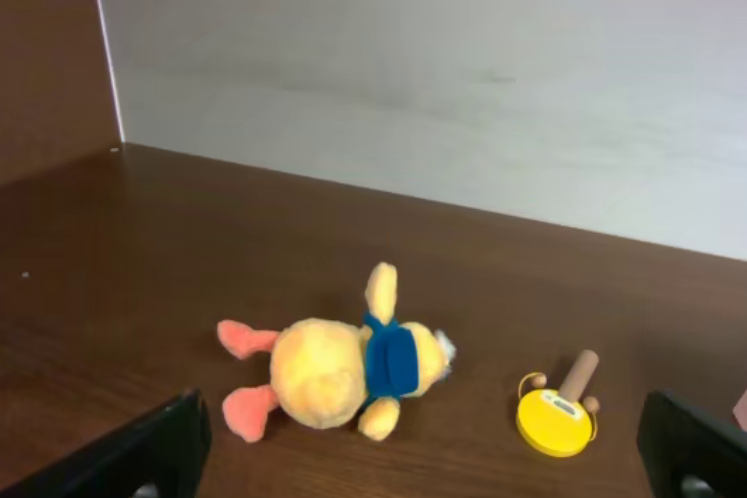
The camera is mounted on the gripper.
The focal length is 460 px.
**After turning the printed photo 360 degrees, which side of the yellow disc toy at pixel (556, 423) is the yellow plush toy at pixel (346, 367) on, right or left?
A) right
B) left**
B)

**After rotating the photo 90 degrees clockwise, is the yellow disc toy at pixel (556, 423) lower or higher than the yellow plush toy at pixel (346, 367)?
A) higher
B) lower**
B)

